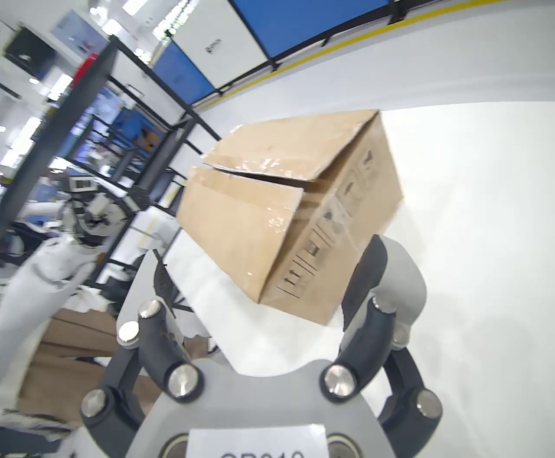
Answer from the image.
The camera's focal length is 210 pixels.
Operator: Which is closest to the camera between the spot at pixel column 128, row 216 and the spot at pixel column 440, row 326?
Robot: spot at pixel column 440, row 326
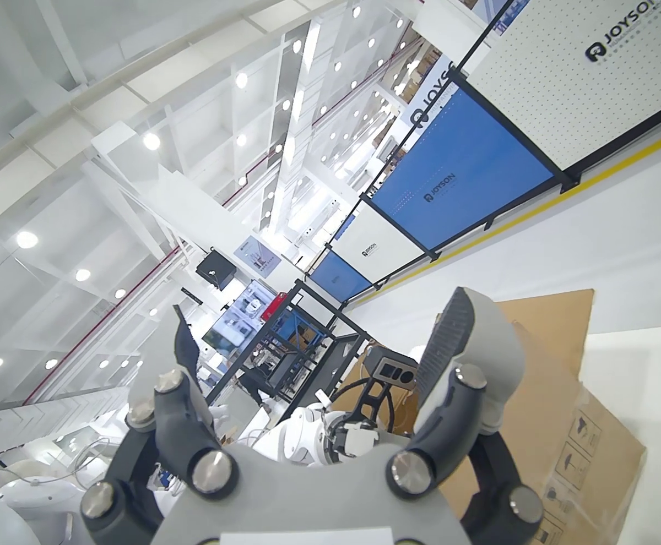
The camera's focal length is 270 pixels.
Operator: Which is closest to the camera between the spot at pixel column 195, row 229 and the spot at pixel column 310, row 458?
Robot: spot at pixel column 310, row 458
